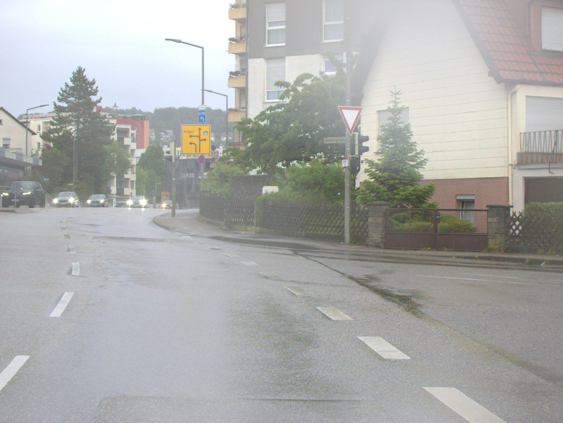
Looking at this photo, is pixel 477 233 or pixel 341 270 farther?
pixel 477 233

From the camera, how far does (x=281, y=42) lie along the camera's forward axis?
213 ft

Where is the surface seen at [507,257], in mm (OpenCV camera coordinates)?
(4883, 991, 26856)

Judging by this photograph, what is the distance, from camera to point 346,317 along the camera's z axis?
1439 centimetres

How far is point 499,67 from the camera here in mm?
33230

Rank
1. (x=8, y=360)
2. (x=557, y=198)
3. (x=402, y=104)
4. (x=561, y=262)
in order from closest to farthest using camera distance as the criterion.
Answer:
(x=8, y=360) → (x=561, y=262) → (x=557, y=198) → (x=402, y=104)

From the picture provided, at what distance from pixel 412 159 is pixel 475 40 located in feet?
14.5

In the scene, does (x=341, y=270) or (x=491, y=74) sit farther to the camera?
(x=491, y=74)

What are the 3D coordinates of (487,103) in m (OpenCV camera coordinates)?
(5.61, -2.94, 33.79)

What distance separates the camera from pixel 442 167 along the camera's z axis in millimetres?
35610

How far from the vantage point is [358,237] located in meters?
31.7

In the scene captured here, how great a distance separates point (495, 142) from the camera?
110 ft

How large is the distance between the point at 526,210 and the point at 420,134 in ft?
11.3

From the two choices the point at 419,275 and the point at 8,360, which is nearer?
the point at 8,360

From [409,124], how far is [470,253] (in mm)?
9987

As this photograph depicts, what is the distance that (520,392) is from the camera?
31.6 ft

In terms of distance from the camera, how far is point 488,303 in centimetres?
1647

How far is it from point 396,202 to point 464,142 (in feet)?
13.7

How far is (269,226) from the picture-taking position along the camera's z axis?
36.1m

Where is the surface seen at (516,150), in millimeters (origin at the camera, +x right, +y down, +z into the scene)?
(6204, -1600, 32744)

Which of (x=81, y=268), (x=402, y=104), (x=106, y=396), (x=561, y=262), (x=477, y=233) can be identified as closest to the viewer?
(x=106, y=396)

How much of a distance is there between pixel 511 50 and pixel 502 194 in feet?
12.5

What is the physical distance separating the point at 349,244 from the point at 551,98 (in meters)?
6.87
